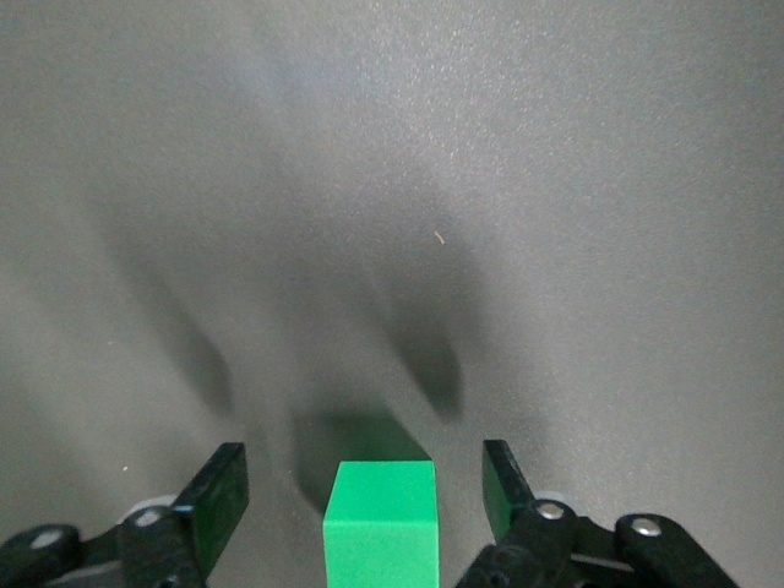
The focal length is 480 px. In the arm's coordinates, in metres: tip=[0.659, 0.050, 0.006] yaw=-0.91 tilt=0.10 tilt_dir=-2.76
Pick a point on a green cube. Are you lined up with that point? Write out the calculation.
Green cube: at (382, 511)
Where the gripper would land: (366, 478)
Offset right in the picture ≈ 0.007 m
Offset up in the picture ≈ 0.002 m
Picture right, in the arm's axes = (cos(yaw), sin(yaw)) = (cos(-0.91), sin(-0.91)) = (0.614, -0.790)
Picture up, in the arm's axes = (-sin(yaw), cos(yaw)) = (0.790, 0.614)
Move = offset right × picture right + offset up × picture up = 0.007 × (0.614, -0.790) + 0.002 × (0.790, 0.614) = (0.006, -0.004) m
Target = tip + move = (0.659, 0.050) + (0.006, -0.004) = (0.665, 0.046) m
Length of the move = √(0.006² + (-0.004)²) = 0.007 m
Lined up (within 0.02 m)? 0.007 < 0.02, so yes
